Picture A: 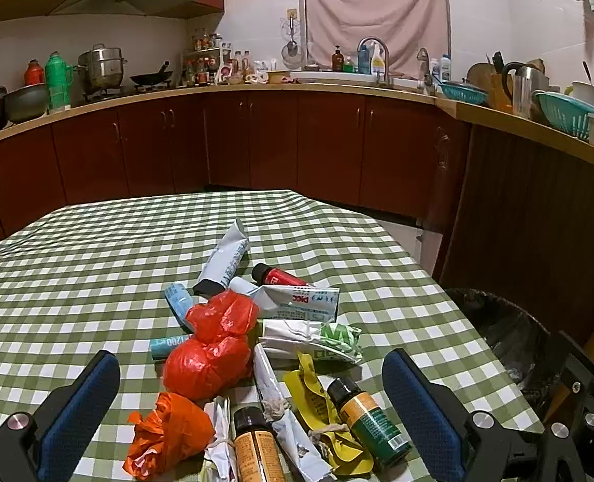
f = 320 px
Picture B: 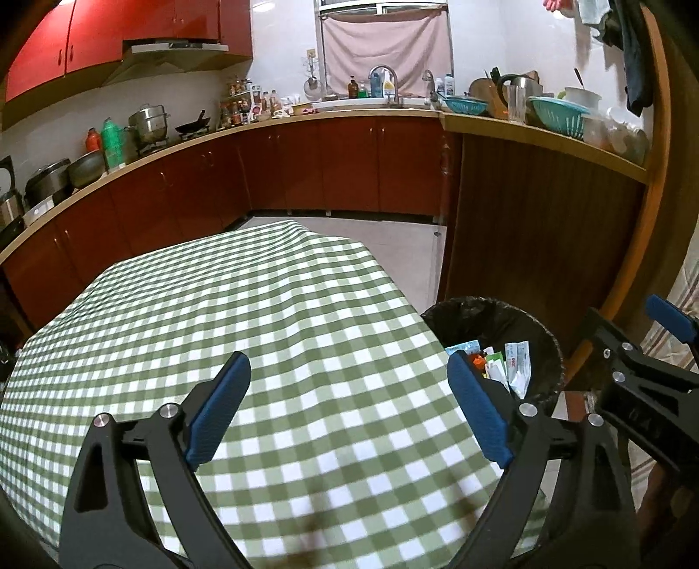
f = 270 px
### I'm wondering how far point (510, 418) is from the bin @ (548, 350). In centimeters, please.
Approximately 33.3 cm.

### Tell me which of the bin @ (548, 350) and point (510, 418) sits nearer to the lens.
Point (510, 418) is closest.

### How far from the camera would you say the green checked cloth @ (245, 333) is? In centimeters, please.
It's roughly 27.4 cm from the lens.

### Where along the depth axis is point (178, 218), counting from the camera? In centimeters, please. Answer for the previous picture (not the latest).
49.3 cm or so.

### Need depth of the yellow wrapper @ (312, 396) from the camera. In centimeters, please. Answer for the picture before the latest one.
It's roughly 18.3 cm from the lens.

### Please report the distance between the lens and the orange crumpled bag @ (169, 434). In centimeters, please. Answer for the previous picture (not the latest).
About 14.1 cm.

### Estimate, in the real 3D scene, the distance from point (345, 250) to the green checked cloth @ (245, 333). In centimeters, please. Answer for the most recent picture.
About 19.0 cm apart.

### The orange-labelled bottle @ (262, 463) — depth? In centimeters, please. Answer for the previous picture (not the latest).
Its depth is about 14.2 cm.

